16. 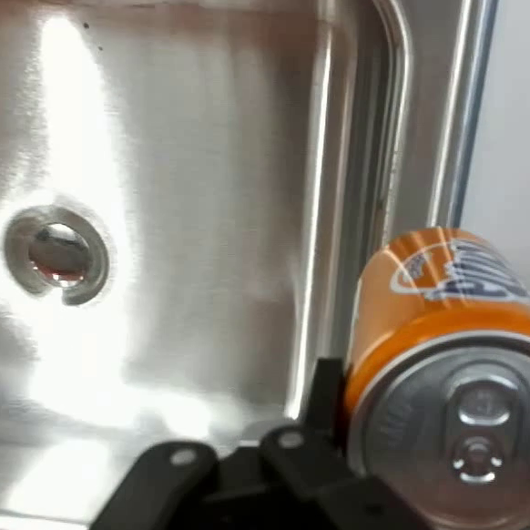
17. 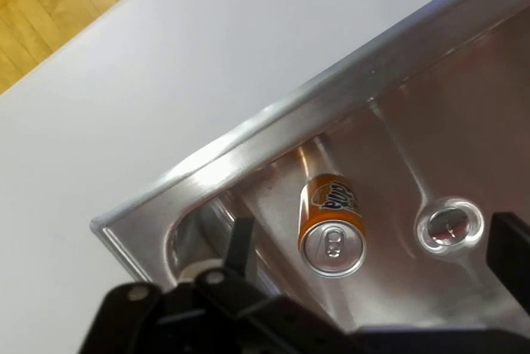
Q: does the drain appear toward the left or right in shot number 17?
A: Right
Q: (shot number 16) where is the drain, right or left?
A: Left
